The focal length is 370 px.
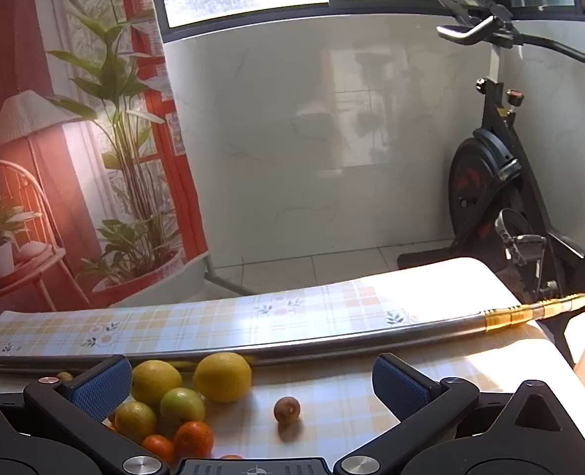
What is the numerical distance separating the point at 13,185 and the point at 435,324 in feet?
3.346

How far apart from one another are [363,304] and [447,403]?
44.2cm

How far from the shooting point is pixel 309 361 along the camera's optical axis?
0.418 metres

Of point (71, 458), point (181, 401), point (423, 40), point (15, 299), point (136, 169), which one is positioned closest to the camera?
point (71, 458)

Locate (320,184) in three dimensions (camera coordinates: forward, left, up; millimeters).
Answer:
(1487, -112, 214)

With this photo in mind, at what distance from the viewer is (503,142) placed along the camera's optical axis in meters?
0.973

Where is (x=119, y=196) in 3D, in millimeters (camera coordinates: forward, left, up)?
(1048, 526, 133)

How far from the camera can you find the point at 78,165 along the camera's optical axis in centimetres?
92.7

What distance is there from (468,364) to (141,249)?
1.037m

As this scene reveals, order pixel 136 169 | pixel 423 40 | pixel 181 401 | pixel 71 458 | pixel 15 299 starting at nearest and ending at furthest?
pixel 71 458 → pixel 181 401 → pixel 15 299 → pixel 136 169 → pixel 423 40

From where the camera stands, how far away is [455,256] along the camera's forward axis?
4.396 feet

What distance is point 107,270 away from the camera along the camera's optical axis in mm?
1066

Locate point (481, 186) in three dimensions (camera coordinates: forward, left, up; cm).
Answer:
(111.4, -63.2, 17.9)

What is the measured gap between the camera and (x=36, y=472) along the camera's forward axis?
42mm

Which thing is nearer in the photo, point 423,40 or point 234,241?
point 423,40

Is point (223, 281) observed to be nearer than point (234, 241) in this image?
Yes

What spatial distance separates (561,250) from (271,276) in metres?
1.096

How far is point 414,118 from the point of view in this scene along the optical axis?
1382 mm

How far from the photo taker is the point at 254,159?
4.660 feet

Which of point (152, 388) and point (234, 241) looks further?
point (234, 241)

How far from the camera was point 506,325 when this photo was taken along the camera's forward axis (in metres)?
0.404

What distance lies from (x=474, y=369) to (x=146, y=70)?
3.755 feet

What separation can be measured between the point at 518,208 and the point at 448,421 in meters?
1.104
